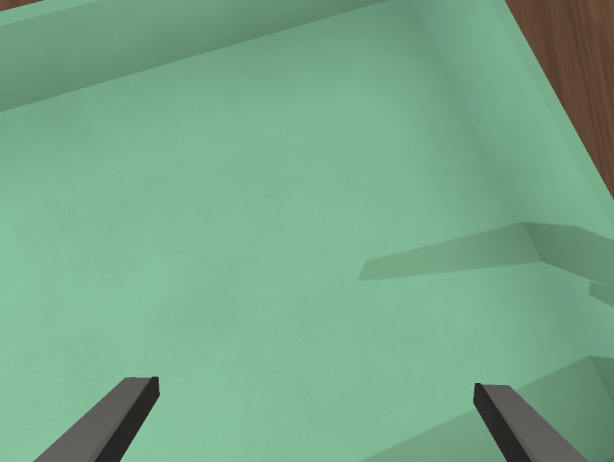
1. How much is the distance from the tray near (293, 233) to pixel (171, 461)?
83 mm
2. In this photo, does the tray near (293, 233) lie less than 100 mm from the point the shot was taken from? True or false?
false
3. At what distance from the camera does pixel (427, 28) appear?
185 mm
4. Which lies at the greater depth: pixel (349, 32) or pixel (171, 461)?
pixel (349, 32)
